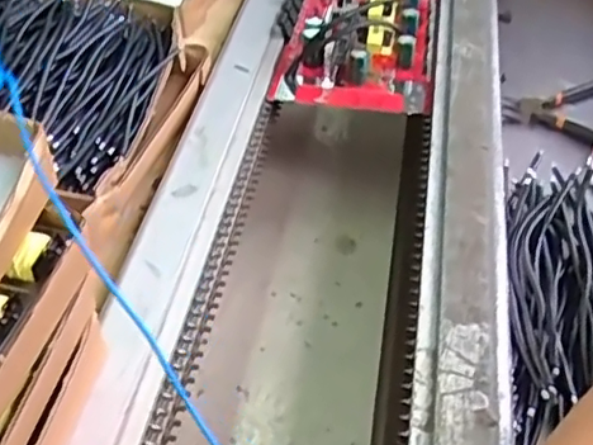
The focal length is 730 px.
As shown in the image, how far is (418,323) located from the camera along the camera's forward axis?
0.423m

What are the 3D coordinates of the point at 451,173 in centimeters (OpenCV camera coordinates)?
(10.9, -3.5, 51.2)

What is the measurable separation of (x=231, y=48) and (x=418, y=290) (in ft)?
0.977

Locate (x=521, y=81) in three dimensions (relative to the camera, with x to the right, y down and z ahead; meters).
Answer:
(0.266, -0.166, 0.860)

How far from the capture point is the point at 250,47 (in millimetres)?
621

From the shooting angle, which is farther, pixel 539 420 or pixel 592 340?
pixel 592 340

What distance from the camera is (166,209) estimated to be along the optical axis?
1.561ft

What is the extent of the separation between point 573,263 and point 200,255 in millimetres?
254

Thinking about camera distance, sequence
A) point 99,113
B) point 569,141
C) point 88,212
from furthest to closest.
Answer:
1. point 569,141
2. point 99,113
3. point 88,212

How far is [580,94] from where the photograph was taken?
25.17 inches

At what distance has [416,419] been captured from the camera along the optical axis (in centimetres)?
37.8

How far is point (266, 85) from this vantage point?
23.67 inches

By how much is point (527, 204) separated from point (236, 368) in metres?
0.243

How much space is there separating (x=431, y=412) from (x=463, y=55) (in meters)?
0.339

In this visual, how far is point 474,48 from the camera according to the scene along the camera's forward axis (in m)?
0.616

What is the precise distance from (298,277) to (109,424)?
0.237m

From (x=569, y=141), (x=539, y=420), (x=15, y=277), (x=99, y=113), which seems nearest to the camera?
(x=15, y=277)

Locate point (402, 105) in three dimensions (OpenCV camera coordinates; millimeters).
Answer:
(85, -93, 582)

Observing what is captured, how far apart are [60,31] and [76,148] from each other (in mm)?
101

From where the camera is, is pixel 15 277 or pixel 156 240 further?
pixel 156 240

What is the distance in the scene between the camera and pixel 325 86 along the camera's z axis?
0.618m

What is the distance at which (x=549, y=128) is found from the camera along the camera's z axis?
62.4 cm

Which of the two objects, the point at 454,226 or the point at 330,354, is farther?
the point at 330,354
